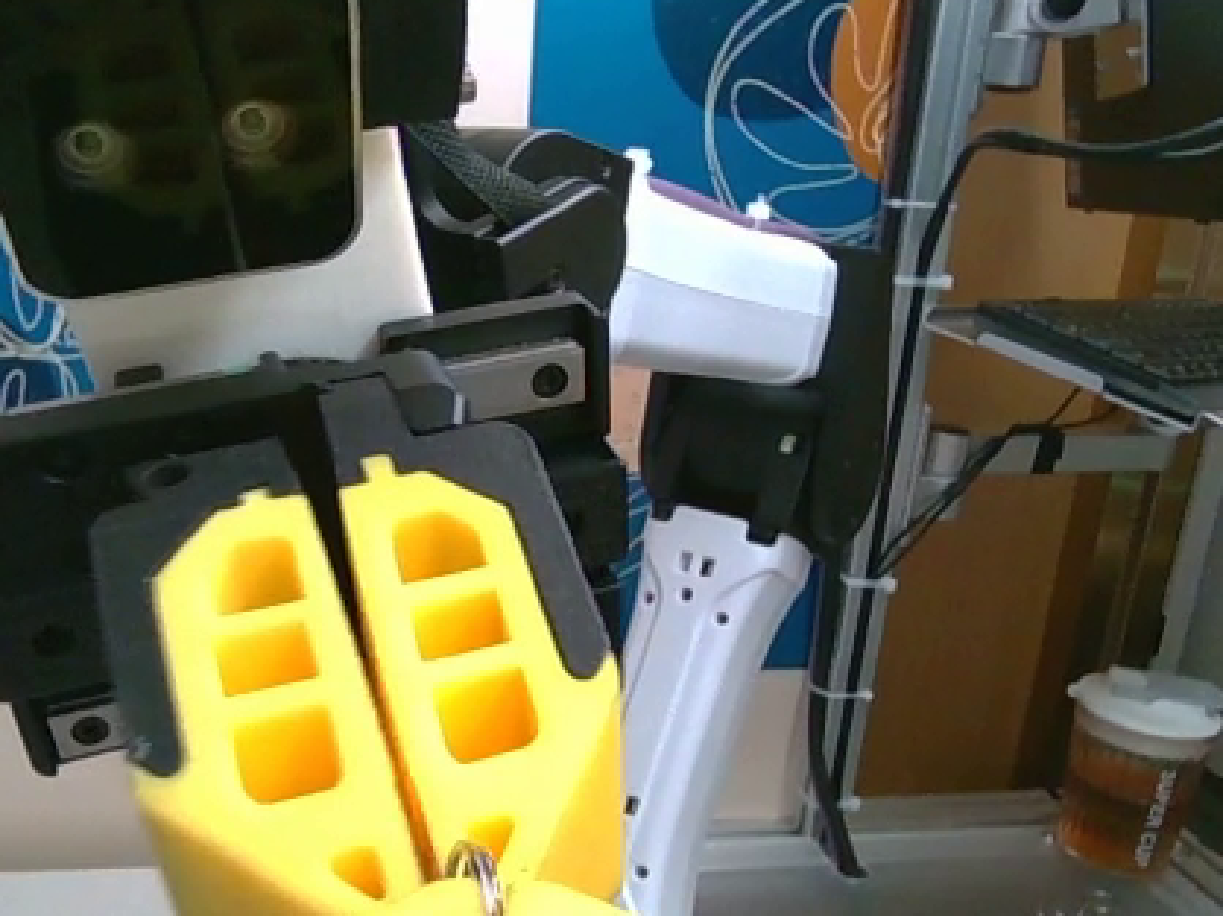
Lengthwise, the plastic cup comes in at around 14.5 cm.
